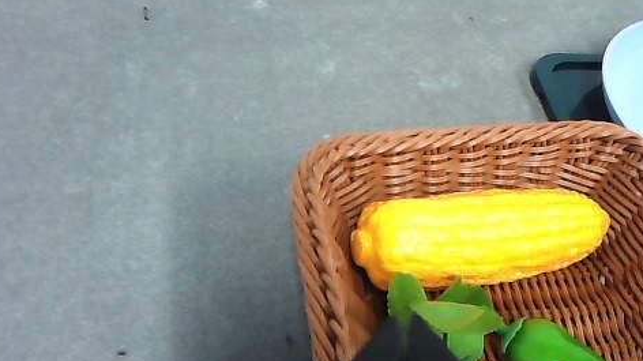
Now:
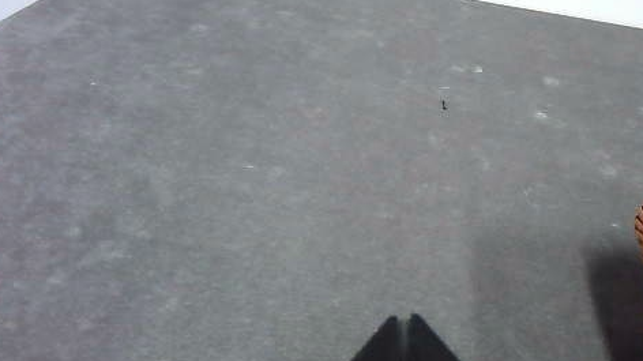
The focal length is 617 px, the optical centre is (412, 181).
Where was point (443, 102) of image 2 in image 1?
[145, 10]
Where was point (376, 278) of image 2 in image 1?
[64, 273]
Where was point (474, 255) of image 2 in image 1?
[175, 214]
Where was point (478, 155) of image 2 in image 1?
[185, 79]
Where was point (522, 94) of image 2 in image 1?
out of view
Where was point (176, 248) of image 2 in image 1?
out of view
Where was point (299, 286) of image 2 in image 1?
out of view
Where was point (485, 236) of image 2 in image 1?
[188, 186]
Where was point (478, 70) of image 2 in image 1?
out of view
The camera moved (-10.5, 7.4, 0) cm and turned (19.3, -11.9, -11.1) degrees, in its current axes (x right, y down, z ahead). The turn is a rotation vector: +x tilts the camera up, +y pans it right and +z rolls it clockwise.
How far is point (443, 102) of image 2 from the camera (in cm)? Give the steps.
Same point in image 1: (145, 10)
Lens distortion: small
Corrected for the turn = (145, 10) rotated by (-19.3, 11.9, 11.1) degrees = (309, 194)
Disparity in x = 309 − 443 = -134 px
Pixels from centre = 309 − 412 = -103 px
Depth = (focal length × move right − pixels from centre × move ahead) / disparity = (617 × (-10.5) − (-103) × 0) / (-134) = (-6478.5 − 0) / (-134) = -6478.5 / (-134) = 48.3 cm
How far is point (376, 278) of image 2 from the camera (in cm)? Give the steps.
Same point in image 1: (64, 273)
Lens distortion: small
Corrected for the turn = (64, 273) rotated by (-19.3, 11.9, 11.1) degrees = (164, 424)
Disparity in x = 164 − 376 = -212 px
Pixels from centre = 164 − 412 = -248 px
Depth = (focal length × move right − pixels from centre × move ahead) / disparity = (617 × (-10.5) − (-248) × 0) / (-212) = (-6478.5 − 0) / (-212) = -6478.5 / (-212) = 30.6 cm
